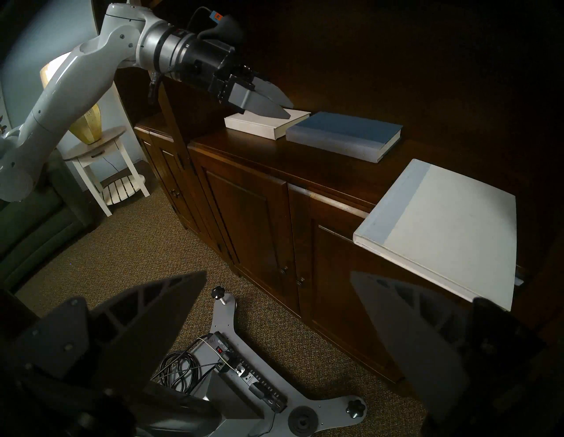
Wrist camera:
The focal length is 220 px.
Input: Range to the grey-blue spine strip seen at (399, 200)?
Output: 30.6 cm
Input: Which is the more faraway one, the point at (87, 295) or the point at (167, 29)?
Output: The point at (87, 295)
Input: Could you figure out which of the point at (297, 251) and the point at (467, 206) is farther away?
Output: The point at (297, 251)
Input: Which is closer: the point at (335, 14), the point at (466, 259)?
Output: The point at (466, 259)
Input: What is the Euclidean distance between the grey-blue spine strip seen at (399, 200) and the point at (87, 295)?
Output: 171.2 cm
